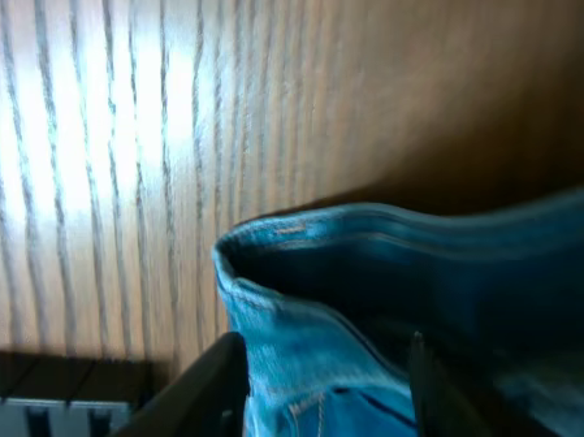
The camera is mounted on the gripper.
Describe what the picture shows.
A close-up view shows a blue denim item with stitched edges lying on a wood-grain surface, with two dark gripper fingers at the bottom and a black object in the lower left corner.
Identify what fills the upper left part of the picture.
It is a brown wood-grain surface with light glaring off it.
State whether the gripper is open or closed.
The gripper is open, with a gap between its two fingers.
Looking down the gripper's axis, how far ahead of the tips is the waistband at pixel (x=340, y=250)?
1.4 in
